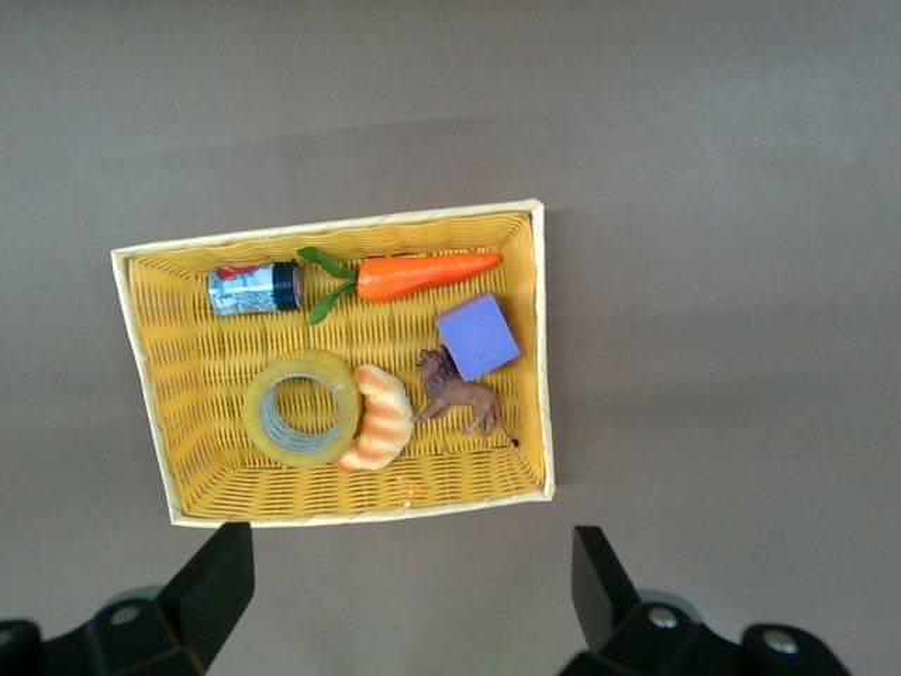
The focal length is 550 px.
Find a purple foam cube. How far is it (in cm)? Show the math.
Position in the image: (473, 330)
Endpoints: (462, 305), (493, 368)
Size in the image = √((493 - 462)² + (368 - 305)²) = 70 px
True size ≈ 6.5 cm
Distance = focal length · true size / size in the image = 550 · 6.5 / 70 = 51.1 cm
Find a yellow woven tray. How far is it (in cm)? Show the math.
Position in the image: (199, 358)
Endpoints: (144, 393), (545, 351)
Size in the image = √((545 - 144)² + (393 - 351)²) = 403 px
True size ≈ 38.5 cm
Distance = focal length · true size / size in the image = 550 · 38.5 / 403 = 52.5 cm
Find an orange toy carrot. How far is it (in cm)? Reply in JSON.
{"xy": [401, 275], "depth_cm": 52.2}
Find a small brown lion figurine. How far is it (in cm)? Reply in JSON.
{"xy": [448, 390], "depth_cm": 54.6}
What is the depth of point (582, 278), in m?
0.56
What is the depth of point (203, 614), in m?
0.12
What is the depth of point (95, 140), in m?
0.53
